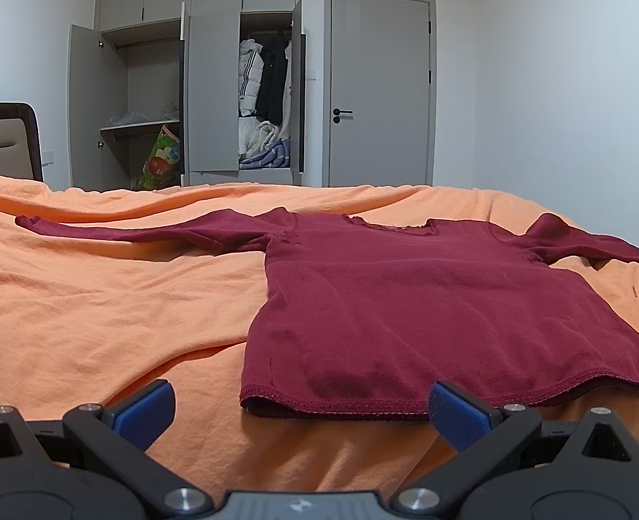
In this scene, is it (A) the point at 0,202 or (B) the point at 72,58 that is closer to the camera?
(A) the point at 0,202

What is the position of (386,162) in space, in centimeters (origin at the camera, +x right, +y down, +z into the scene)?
(54.4, -79.1, 315.1)

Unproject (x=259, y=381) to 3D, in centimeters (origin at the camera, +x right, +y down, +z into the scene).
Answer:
(-3.9, 7.9, 25.1)

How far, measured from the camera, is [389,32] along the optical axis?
2820mm

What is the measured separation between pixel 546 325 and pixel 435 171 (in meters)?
3.069

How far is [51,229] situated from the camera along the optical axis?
0.527 m

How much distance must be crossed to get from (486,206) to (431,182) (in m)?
2.480

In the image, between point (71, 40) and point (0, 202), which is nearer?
point (0, 202)

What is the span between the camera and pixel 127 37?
2.858 metres

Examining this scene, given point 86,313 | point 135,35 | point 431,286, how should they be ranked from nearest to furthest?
1. point 86,313
2. point 431,286
3. point 135,35

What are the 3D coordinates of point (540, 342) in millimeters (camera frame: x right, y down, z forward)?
(184, 66, 291)

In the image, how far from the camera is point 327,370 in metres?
0.264

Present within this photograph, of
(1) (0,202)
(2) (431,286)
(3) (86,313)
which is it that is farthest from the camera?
(1) (0,202)

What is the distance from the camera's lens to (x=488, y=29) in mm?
2572

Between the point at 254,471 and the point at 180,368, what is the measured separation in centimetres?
9.1

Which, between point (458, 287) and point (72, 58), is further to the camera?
point (72, 58)

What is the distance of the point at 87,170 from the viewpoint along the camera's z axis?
2.805m

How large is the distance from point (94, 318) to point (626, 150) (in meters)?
2.074

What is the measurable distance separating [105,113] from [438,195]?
3.158 meters

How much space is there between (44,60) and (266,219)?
263.2 cm

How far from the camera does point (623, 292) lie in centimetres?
42.1

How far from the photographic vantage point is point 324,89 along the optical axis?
9.669 ft

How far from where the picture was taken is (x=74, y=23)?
227.6cm
